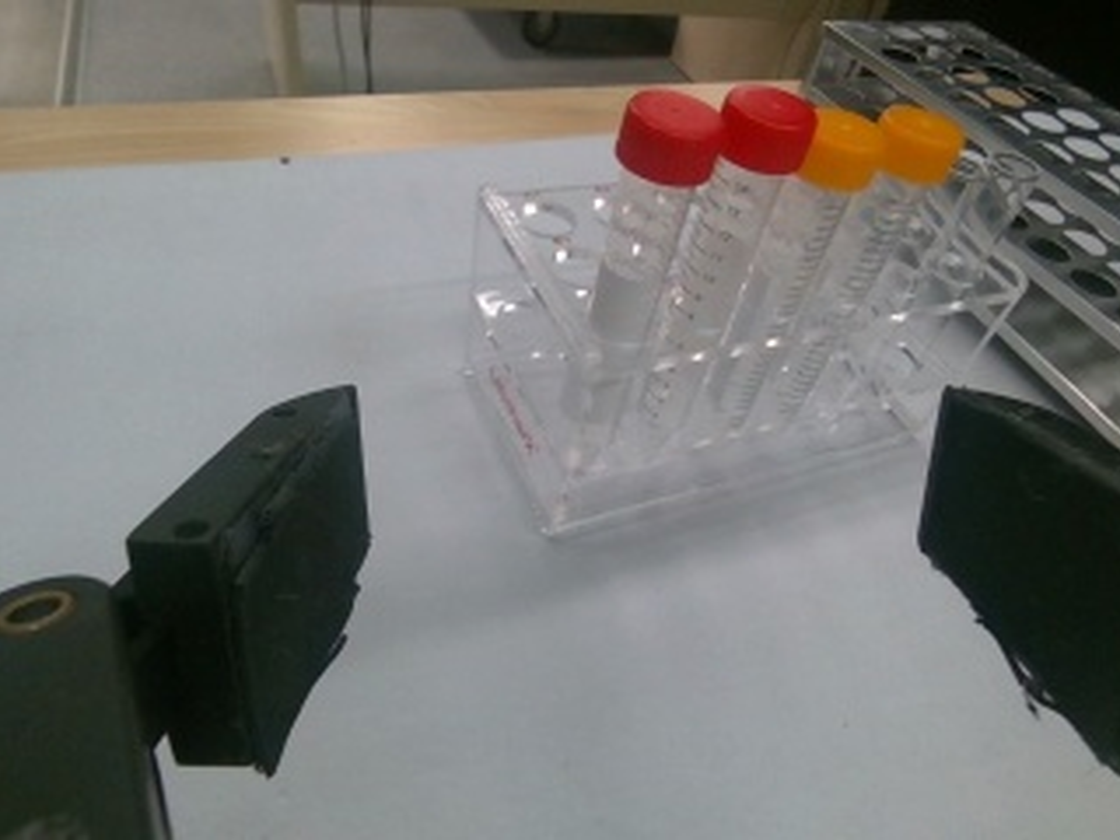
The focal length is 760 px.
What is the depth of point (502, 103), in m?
0.468
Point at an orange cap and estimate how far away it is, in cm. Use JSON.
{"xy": [841, 159], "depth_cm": 16.9}
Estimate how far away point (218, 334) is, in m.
0.267
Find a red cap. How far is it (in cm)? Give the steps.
Position in the image: (666, 148)
Opposite edges: (621, 126), (720, 151)
Apparent span = √((720 - 621)² + (151 - 126)²) = 102 px
Physical span ≈ 2.1 cm
Distance from the camera = focal length × physical span / apparent span = 760 × 2.1 / 102 = 15.6 cm
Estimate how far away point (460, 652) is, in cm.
20.0
